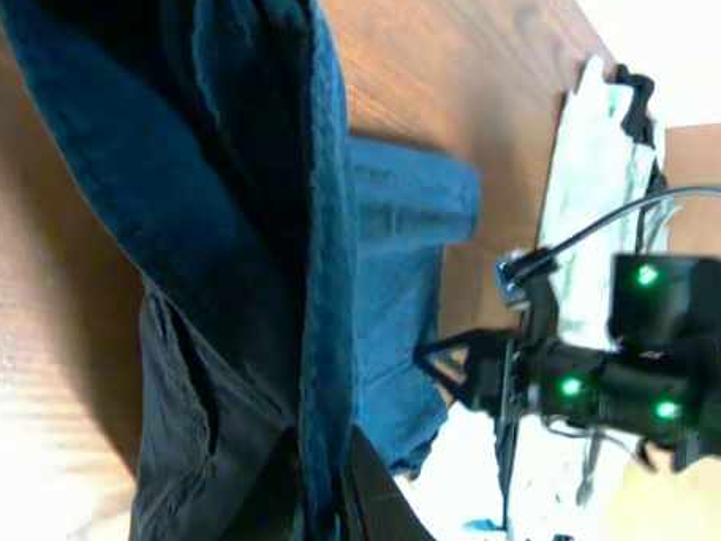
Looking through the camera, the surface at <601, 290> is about 72.3 cm away.
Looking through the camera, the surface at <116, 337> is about 26.9 cm away.
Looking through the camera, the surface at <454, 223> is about 48.3 cm away.
